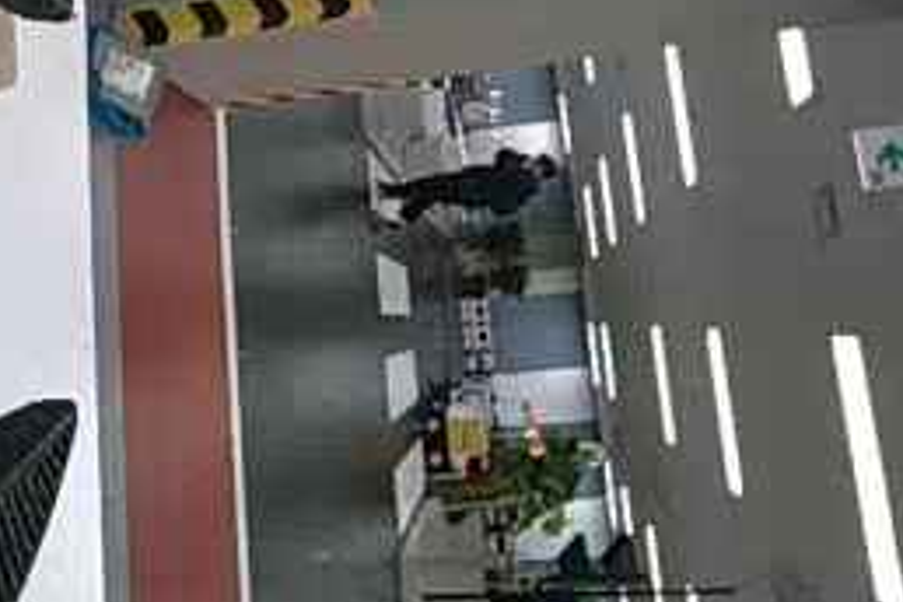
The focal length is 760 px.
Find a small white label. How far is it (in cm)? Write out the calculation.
Position in the image: (887, 145)
Opposite edges: (889, 128), (895, 188)
Size in pixels = sqrt((895 - 889)**2 + (188 - 128)**2) = 60 px
Real size ~ 21.8 cm
Distance from the camera = focal length * real size / size in pixels = 760 * 21.8 / 60 = 276.1 cm
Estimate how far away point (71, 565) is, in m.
0.488
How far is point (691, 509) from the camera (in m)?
7.561
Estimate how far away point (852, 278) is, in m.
3.570
